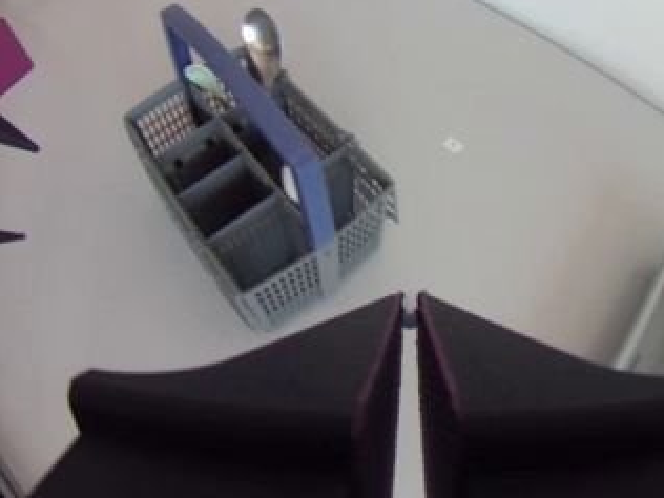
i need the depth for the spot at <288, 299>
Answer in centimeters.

39.7

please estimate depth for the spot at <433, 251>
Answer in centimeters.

47.0

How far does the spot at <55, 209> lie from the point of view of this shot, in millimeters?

507

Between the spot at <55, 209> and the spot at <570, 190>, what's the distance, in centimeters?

60.6

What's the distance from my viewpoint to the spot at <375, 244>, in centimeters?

44.6

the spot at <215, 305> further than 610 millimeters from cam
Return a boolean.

false

